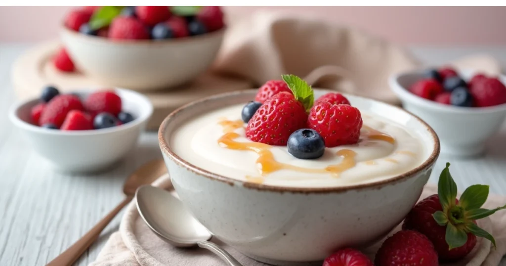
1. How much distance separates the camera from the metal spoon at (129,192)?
It's 573 mm away.
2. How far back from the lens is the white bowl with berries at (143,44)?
Approximately 703 mm.
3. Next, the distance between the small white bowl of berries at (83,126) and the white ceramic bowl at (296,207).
Roughly 238 mm.
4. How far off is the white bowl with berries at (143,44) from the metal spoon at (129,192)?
Roughly 168 mm in a straight line.
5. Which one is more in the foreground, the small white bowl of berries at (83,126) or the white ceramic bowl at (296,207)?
The white ceramic bowl is the nearer one.
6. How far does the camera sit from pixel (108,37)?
Maybe 730 mm.
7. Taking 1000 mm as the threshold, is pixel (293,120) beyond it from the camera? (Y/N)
N
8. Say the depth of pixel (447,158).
Estimated at 667 mm.
